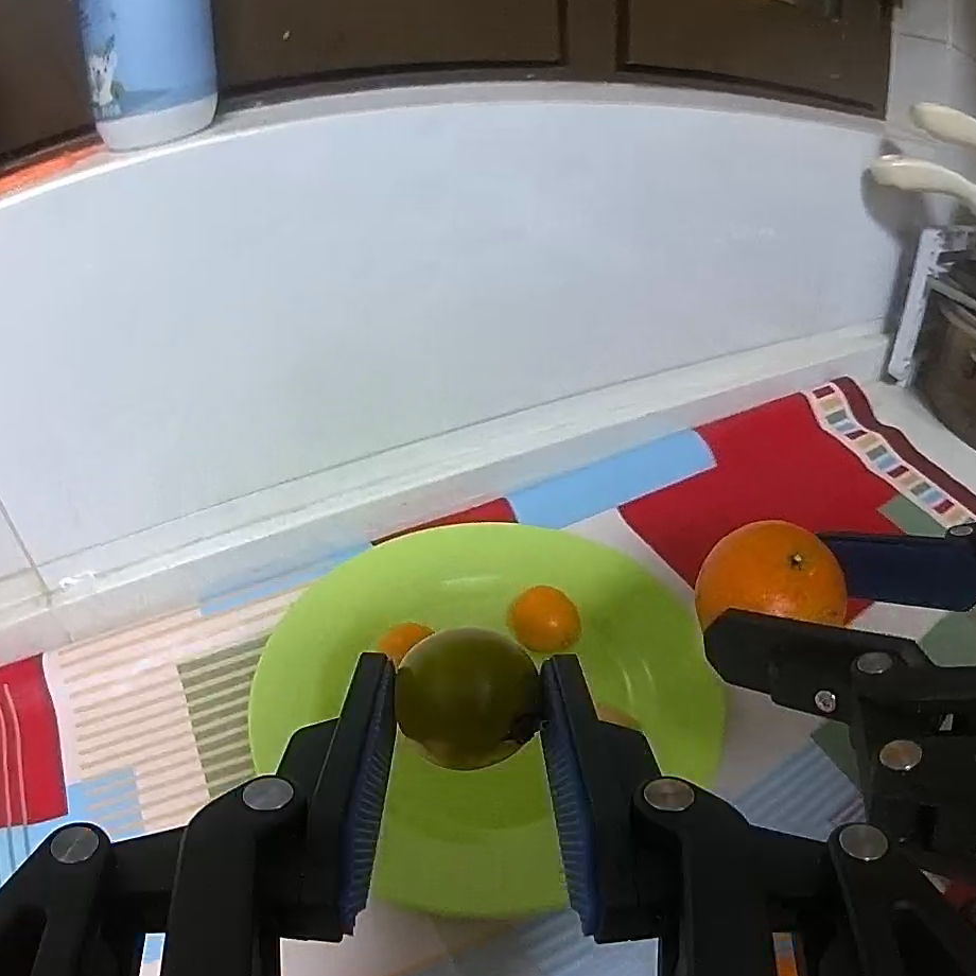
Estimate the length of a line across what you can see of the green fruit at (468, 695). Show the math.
Real size ≈ 2.6 cm
Edges: (468, 628), (468, 768)
Apparent size = 768 − 628 = 140 px
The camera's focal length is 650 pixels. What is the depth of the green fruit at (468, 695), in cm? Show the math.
Depth = focal length × real size ÷ apparent size = 650 × 2.6 ÷ 140 = 12.1 cm
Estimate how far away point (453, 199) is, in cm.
29.4
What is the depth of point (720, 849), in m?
0.068
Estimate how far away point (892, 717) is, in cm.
9.1
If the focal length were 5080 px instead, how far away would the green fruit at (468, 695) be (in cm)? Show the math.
Depth = focal length × real size ÷ apparent size = 5080 × 2.6 ÷ 140 = 94.3 cm
